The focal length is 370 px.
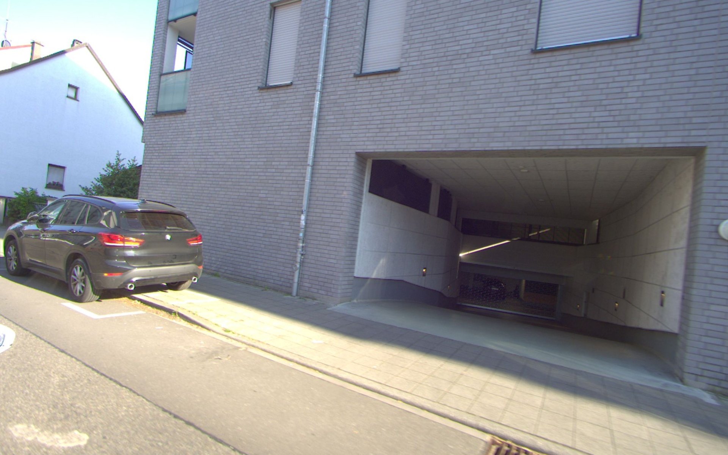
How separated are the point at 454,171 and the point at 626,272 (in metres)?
6.03

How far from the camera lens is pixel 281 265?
824cm

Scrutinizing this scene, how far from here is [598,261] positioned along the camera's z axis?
49.4 ft

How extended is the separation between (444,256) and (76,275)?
411 inches

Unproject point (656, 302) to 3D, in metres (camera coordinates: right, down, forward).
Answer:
(5.40, 1.16, 6.94)

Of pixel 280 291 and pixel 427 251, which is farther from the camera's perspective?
pixel 427 251

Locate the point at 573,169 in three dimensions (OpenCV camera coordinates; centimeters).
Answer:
(459, -145, 826)

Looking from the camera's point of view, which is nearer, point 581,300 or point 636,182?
point 636,182

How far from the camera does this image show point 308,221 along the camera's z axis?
26.1 feet

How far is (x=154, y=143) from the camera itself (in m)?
10.9

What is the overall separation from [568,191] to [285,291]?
8.45 m

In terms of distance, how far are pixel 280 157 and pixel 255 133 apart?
3.40ft

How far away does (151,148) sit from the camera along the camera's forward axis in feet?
35.9

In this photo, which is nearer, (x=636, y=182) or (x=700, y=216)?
(x=700, y=216)

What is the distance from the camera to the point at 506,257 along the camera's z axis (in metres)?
20.0

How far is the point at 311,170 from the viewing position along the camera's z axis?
7.96 metres

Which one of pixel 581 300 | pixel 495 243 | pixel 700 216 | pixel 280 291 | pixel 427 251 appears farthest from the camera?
pixel 495 243

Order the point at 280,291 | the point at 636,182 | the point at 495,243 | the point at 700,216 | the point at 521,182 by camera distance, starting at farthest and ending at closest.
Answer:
the point at 495,243
the point at 521,182
the point at 636,182
the point at 280,291
the point at 700,216

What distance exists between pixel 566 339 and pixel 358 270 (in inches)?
168

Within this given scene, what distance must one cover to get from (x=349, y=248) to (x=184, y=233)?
120 inches

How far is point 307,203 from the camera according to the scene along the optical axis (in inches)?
311

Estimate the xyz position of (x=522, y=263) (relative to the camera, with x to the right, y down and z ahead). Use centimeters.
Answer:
(829, 130, 1981)

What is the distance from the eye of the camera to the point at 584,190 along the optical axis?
10.5 metres
